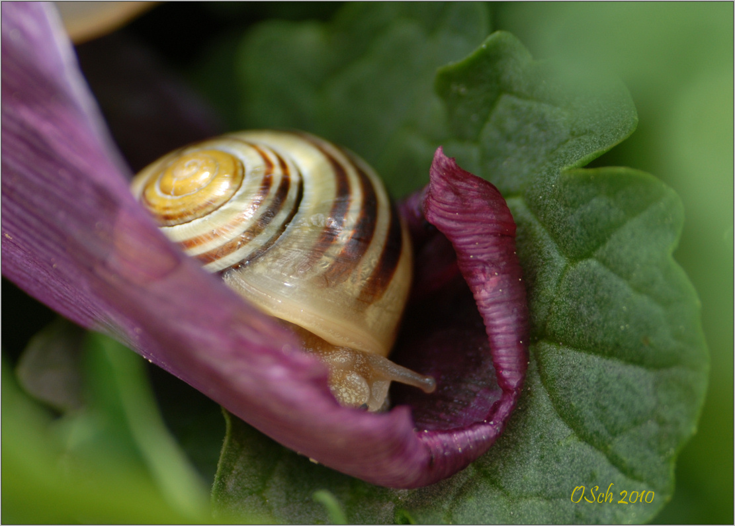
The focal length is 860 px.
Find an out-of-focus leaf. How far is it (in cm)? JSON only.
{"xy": [54, 366], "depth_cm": 6.5}
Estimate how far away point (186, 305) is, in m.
0.043
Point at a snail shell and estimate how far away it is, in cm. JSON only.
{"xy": [296, 245], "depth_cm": 5.6}
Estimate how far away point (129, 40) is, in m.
0.076
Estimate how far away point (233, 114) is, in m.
0.079
